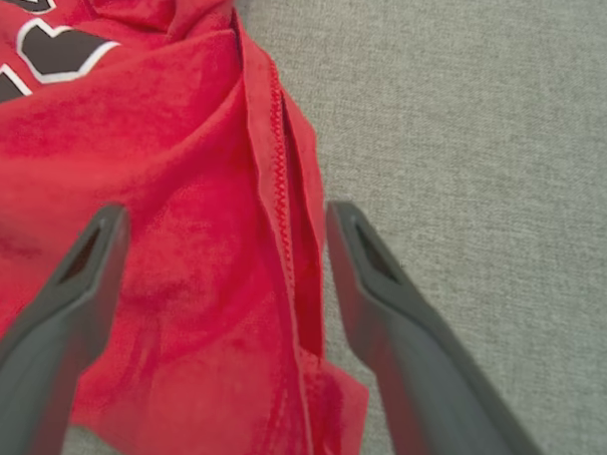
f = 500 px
**Question:** Verify: the spot at pixel x=86, y=275 has smaller depth from the camera than the spot at pixel x=101, y=64. (yes/no)
**Answer:** yes

**Question:** Tell me the distance between the camera and the spot at pixel x=563, y=400. [meters]
**Answer:** ~0.158m

**Question:** Give the depth of the spot at pixel x=553, y=241 relative to the camera. [meters]
**Answer:** ~0.175m

**Question:** Where along the depth axis is the spot at pixel x=221, y=195, counting from the camera, in meters?
**Answer:** ~0.141m

**Question:** depth of the spot at pixel x=93, y=178
[meters]
**Answer:** ~0.130m

